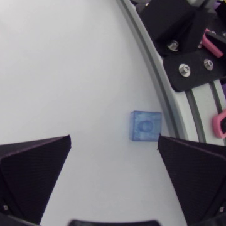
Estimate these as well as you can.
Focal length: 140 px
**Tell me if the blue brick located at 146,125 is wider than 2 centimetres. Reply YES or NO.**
YES

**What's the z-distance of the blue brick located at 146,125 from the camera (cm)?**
Approximately 14.5 centimetres

